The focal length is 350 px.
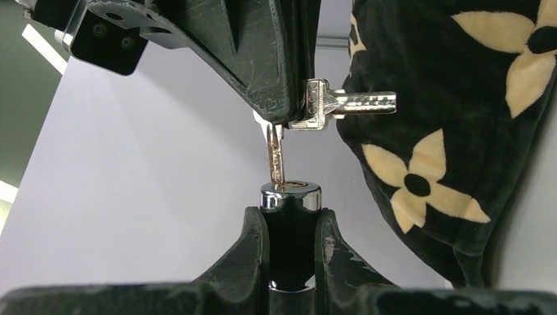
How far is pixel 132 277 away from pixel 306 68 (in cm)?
72.2

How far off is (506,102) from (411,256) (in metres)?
0.41

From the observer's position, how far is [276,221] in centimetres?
13.0

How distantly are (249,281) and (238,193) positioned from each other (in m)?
0.71

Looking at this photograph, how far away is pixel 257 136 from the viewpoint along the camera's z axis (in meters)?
0.83

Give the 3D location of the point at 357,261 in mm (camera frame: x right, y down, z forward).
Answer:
(20, 27, 88)

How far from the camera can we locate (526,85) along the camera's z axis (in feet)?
1.15

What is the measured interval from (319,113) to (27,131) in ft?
4.22

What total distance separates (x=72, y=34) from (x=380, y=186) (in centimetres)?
37.5

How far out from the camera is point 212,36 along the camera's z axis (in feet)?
0.48

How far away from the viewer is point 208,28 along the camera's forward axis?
147mm

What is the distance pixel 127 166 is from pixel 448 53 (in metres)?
0.71

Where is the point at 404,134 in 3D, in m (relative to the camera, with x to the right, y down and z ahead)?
(0.153, -0.028, 0.422)

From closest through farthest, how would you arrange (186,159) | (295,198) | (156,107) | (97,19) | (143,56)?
(295,198)
(97,19)
(186,159)
(156,107)
(143,56)

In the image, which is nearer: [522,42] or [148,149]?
[522,42]

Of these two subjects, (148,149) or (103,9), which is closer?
(103,9)

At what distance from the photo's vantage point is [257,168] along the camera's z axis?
2.613 feet

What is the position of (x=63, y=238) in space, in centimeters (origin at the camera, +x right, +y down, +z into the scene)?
(-45.8, 17.3, 77.1)

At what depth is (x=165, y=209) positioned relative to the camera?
777 mm

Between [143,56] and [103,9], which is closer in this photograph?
[103,9]

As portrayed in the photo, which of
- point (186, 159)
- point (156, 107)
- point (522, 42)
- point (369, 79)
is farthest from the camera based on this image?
point (156, 107)

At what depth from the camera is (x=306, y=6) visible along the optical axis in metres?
0.14

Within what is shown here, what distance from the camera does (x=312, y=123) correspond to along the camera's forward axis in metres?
0.13
